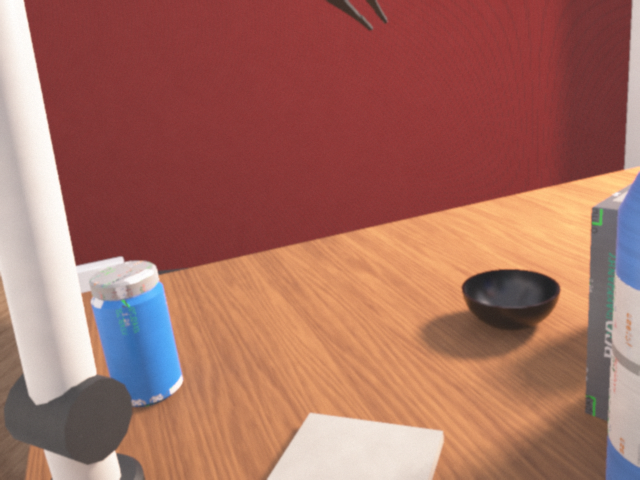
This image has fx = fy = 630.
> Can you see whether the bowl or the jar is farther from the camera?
bowl
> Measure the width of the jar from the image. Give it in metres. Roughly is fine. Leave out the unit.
0.06
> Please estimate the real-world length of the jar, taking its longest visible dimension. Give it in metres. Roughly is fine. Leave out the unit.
0.13
